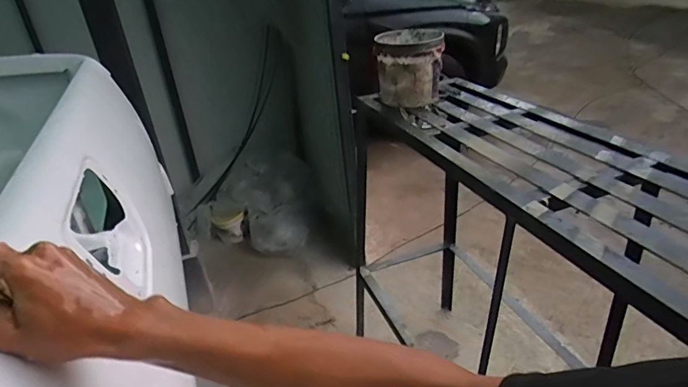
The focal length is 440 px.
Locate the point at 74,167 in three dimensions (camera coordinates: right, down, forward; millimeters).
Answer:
(-362, -35, 598)

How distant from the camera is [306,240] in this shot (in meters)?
2.699

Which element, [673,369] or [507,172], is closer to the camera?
[673,369]

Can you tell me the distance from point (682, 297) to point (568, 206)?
0.795 ft

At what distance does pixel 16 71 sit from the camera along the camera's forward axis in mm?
1141

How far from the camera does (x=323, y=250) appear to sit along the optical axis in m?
2.659

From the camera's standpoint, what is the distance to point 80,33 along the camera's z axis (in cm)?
169.4

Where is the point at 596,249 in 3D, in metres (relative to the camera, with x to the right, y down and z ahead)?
(0.384, 0.085, 0.676)

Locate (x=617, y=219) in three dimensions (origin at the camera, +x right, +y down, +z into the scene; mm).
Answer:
(455, 43, 739)

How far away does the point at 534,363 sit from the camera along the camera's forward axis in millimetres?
1937

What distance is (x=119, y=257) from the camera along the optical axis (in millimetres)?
603

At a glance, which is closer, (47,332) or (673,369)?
(673,369)

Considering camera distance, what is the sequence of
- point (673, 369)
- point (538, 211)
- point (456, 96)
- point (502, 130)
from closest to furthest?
1. point (673, 369)
2. point (538, 211)
3. point (502, 130)
4. point (456, 96)

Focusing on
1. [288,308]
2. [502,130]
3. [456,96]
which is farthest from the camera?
[288,308]

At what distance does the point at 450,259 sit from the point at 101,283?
178.6 cm

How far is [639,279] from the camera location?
607 millimetres

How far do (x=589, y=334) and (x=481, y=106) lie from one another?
1.347 meters

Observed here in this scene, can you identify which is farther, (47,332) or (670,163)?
(670,163)

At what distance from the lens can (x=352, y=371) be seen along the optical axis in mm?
343

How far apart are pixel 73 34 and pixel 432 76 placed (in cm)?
143.1

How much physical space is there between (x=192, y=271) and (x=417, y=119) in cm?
153.6

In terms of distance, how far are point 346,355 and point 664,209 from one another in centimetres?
67.3

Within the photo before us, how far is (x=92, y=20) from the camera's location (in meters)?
1.610
